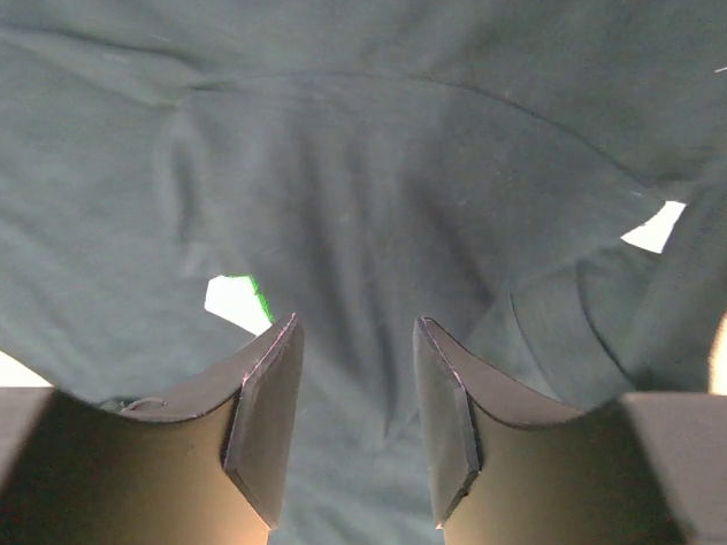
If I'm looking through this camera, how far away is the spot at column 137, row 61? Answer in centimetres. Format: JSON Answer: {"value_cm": 21.3}
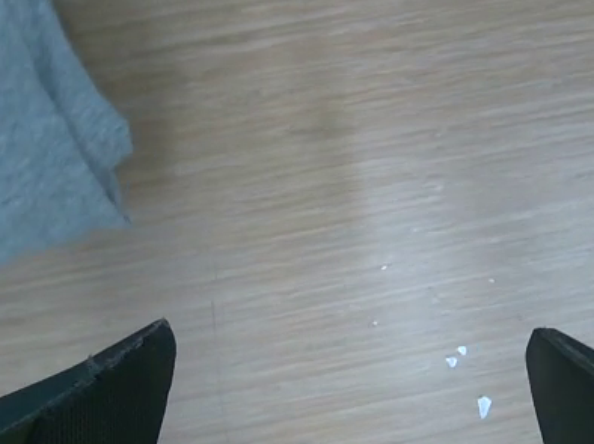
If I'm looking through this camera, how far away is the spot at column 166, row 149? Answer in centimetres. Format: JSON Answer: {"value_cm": 37.0}
